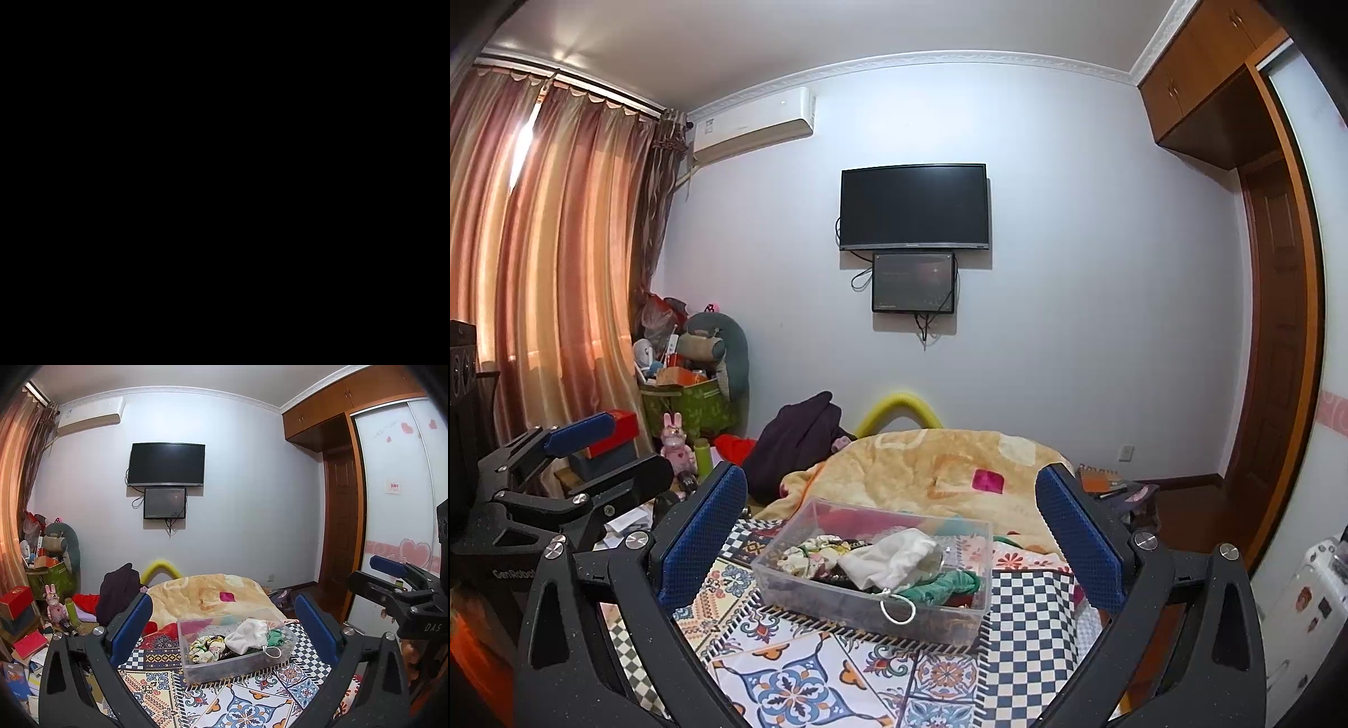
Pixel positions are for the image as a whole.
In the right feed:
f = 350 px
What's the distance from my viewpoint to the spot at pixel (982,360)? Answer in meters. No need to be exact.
approx. 1.66 m

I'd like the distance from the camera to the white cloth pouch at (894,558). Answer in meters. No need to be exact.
approx. 0.31 m

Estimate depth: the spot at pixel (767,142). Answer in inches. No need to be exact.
approx. 66 in

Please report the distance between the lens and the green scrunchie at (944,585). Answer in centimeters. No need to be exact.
approx. 28 cm

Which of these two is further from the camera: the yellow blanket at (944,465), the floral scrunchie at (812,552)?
the yellow blanket

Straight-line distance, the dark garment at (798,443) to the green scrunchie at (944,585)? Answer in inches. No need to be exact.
approx. 33 in

